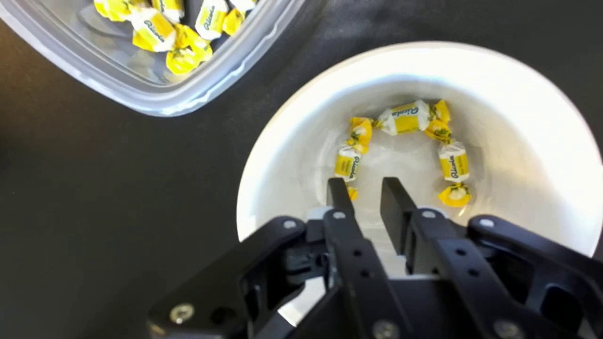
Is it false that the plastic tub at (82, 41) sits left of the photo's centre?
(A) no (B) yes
A

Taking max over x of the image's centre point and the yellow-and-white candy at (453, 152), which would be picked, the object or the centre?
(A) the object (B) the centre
A

